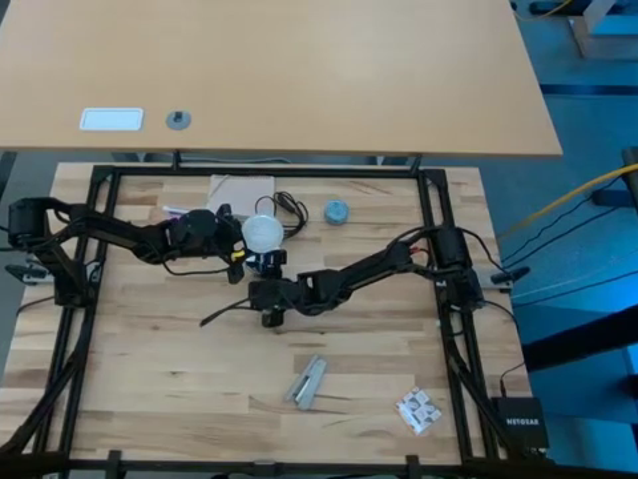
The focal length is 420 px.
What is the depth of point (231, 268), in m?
0.919
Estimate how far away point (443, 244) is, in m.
0.713
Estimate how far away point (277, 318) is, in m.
0.992
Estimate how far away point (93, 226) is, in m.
0.737
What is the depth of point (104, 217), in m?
0.769
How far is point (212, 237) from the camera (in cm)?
92.5
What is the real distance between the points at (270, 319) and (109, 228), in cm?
41.6
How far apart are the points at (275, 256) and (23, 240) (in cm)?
50.2
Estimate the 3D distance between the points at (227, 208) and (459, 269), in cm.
50.5
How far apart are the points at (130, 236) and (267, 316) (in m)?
0.362
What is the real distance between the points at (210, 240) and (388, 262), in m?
0.383
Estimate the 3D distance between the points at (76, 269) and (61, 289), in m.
0.051
